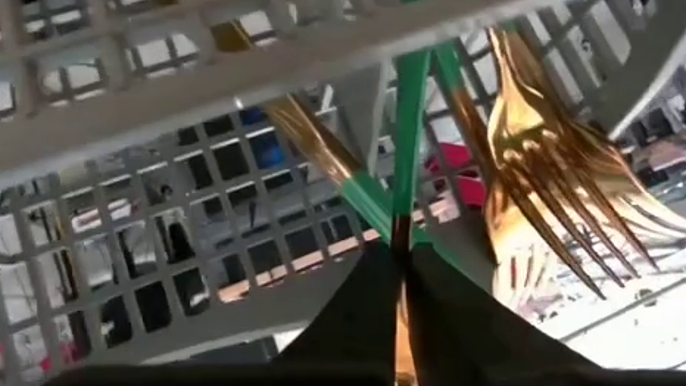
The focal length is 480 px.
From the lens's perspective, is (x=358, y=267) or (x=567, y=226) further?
(x=567, y=226)

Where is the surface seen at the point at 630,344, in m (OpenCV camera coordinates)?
(2.216, 1.161, 3.672)

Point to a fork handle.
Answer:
[411, 87]

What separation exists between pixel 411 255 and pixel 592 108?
7.6cm

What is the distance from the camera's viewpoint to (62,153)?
0.196 ft

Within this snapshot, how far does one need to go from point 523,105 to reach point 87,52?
102 millimetres

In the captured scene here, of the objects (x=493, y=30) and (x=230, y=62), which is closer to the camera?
(x=230, y=62)

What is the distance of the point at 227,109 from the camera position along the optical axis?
64 mm

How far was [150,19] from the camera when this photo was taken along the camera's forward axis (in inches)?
2.64

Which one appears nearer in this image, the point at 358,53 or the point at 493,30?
the point at 358,53

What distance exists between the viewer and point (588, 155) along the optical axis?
0.417 ft

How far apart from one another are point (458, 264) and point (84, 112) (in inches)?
4.12

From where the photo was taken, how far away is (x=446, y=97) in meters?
0.132

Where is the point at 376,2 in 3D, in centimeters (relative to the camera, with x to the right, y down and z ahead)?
(0.5, -2.8, 7.0)

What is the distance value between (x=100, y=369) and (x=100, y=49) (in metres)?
0.048

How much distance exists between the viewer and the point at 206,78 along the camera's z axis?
64 millimetres

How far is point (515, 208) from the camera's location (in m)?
0.132

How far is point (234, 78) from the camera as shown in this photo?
64mm
